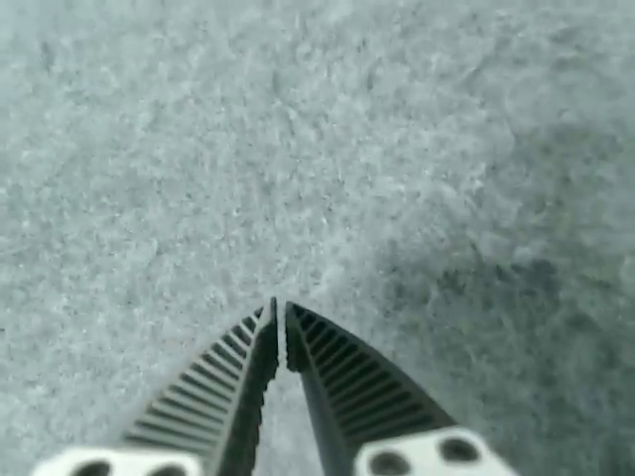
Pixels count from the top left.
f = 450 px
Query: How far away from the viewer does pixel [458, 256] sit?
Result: About 18.4 centimeters
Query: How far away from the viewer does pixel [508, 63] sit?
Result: About 19.6 centimeters
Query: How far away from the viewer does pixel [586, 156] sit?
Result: About 17.7 centimeters
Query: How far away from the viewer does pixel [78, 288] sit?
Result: About 24.3 centimeters
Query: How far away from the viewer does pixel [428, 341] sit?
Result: About 18.0 centimeters
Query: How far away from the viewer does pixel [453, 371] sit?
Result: About 17.5 centimeters
